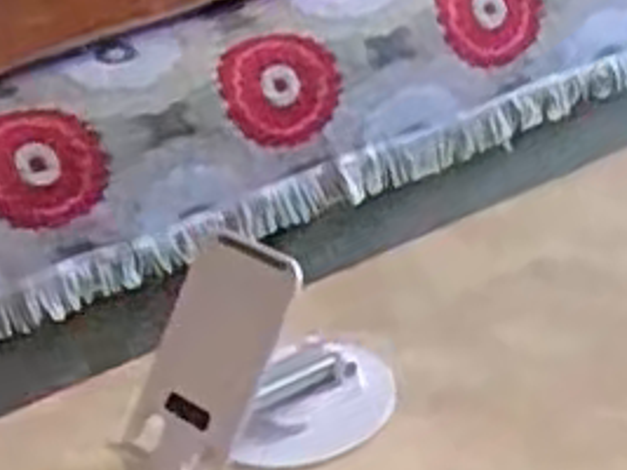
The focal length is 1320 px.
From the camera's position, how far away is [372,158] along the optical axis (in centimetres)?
140.4

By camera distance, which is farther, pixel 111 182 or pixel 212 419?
pixel 111 182

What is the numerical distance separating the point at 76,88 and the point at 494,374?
29.04 inches

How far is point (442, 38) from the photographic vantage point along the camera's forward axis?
1449 millimetres

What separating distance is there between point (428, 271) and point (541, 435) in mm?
139

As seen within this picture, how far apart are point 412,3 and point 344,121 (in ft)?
0.55

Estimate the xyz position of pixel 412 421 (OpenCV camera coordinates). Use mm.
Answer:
(47, 90, 632)

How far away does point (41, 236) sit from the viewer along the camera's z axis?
4.099 feet

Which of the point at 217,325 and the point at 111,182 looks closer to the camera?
the point at 217,325

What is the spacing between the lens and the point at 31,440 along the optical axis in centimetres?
66.4

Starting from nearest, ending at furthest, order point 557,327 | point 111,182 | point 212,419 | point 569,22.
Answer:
1. point 212,419
2. point 557,327
3. point 111,182
4. point 569,22

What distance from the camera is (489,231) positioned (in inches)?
30.43

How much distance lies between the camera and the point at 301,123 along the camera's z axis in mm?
1371

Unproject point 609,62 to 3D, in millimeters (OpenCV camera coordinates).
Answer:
(334, -195, 1486)

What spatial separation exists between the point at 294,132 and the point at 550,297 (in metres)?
0.67

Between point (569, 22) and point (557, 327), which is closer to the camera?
point (557, 327)

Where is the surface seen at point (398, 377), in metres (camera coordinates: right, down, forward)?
(0.041, 0.070, 0.648)

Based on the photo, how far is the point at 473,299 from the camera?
0.73 meters

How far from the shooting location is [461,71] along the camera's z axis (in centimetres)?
146.0

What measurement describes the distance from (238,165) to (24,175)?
217 mm

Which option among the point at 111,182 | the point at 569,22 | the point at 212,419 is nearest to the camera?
the point at 212,419

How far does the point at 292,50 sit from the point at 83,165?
256mm

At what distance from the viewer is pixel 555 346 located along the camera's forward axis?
28.05 inches
